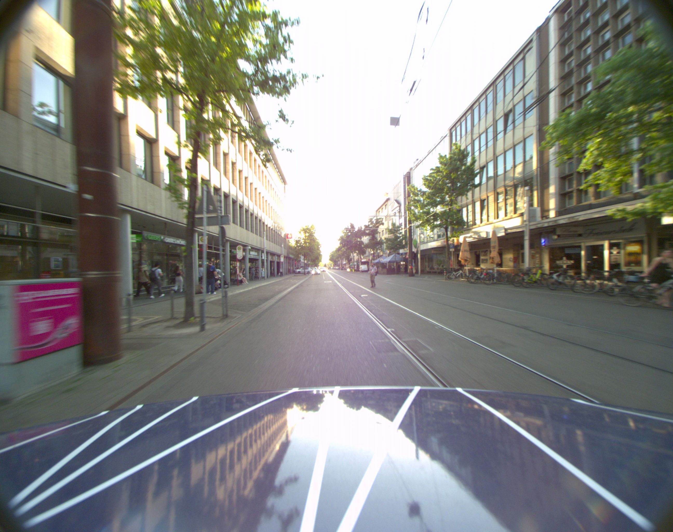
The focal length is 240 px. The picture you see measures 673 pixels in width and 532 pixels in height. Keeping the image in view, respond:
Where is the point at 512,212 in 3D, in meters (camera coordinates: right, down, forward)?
(15.30, -4.88, 20.75)

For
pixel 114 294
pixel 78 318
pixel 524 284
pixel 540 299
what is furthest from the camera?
pixel 524 284

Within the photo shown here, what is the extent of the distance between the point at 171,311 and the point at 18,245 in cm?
643

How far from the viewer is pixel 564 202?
49.4ft

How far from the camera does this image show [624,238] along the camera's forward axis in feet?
39.6

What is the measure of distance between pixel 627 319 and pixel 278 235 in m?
40.1

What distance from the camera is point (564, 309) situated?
25.9 ft

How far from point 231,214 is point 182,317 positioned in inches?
533

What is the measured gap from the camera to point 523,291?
1219 cm

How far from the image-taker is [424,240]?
35707 millimetres

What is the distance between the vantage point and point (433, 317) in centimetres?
721

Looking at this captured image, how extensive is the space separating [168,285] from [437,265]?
29877 mm

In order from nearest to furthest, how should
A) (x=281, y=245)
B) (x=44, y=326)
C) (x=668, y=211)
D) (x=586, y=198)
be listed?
1. (x=44, y=326)
2. (x=668, y=211)
3. (x=586, y=198)
4. (x=281, y=245)

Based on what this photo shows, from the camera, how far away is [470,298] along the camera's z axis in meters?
11.1

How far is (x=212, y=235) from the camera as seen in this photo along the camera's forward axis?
16283mm

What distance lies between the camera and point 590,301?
8.99 meters

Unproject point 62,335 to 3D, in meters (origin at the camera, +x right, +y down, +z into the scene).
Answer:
(-3.87, 0.94, 3.32)

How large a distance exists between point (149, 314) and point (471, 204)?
27198mm

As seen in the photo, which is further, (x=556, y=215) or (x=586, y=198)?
(x=556, y=215)

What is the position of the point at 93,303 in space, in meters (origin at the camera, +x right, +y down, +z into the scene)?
(-3.88, 0.56, 3.75)

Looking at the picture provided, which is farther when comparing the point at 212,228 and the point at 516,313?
the point at 516,313

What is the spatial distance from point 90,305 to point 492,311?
405 inches

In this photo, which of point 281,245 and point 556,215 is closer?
point 556,215
